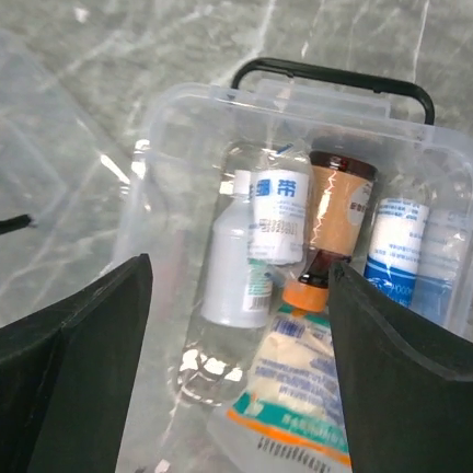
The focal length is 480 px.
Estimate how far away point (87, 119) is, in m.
0.372
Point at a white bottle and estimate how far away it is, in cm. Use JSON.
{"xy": [237, 276], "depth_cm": 30.0}
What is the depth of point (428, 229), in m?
0.306
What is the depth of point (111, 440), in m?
0.109
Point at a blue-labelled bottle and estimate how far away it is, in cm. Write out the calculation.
Pixel: (395, 249)
Opposite edges: (369, 245), (419, 255)
Apparent size = √((419 − 369)² + (255 − 245)²) = 51 px
Actual size ≈ 3.1 cm
Distance = focal length × actual size / apparent size = 480 × 3.1 / 51 = 29.2 cm
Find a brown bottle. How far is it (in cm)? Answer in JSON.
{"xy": [341, 210], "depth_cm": 28.9}
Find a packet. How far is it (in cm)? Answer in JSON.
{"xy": [298, 384], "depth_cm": 28.3}
